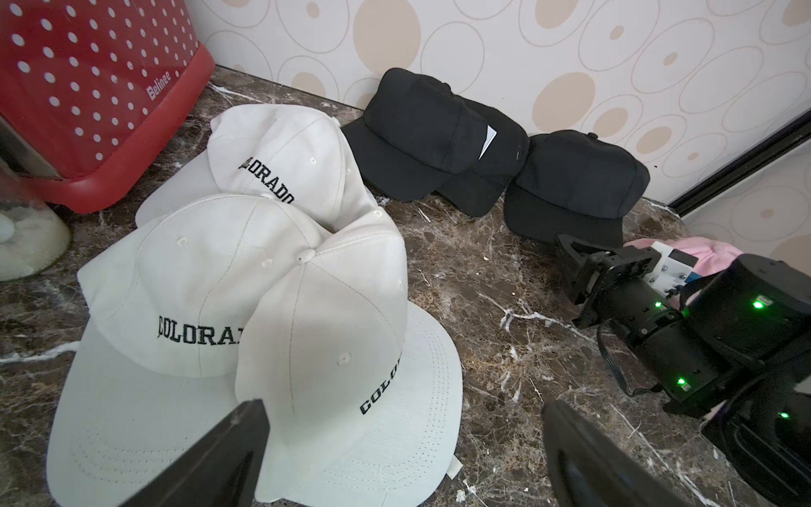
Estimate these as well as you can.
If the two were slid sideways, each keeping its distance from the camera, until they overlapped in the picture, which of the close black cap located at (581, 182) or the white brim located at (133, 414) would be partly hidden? the close black cap
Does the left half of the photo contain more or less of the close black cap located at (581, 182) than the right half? less
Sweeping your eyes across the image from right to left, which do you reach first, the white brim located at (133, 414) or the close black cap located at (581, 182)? the close black cap
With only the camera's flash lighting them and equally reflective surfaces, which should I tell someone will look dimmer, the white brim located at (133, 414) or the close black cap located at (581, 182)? the close black cap
